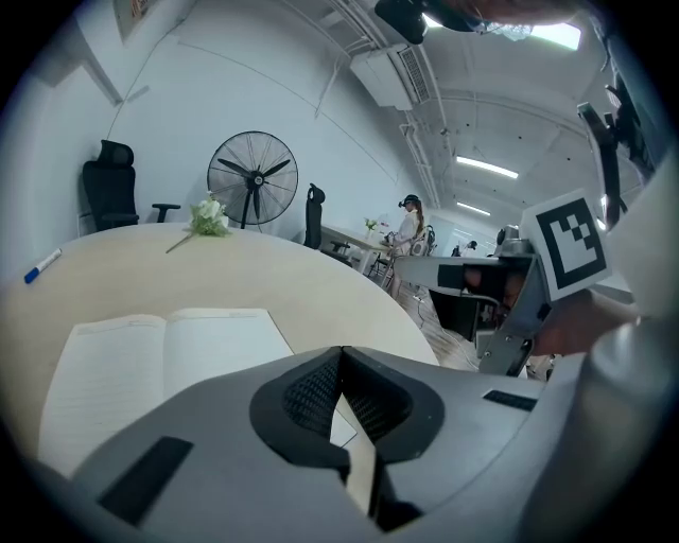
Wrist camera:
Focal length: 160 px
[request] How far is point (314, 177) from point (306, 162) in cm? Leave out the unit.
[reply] 24
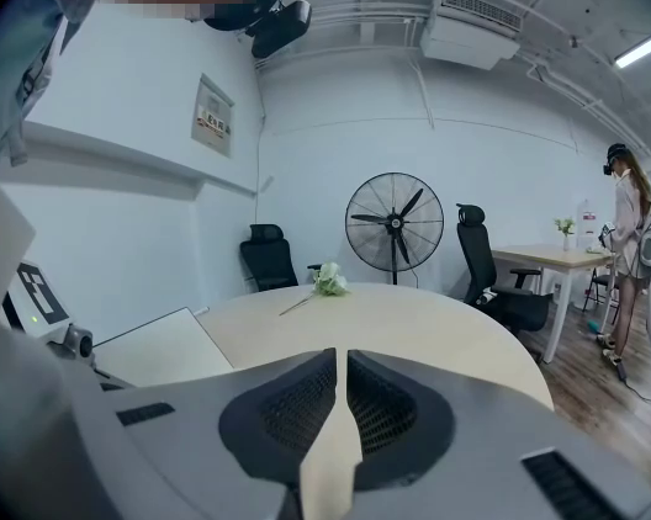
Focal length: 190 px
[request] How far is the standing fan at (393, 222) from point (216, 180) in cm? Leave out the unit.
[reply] 138
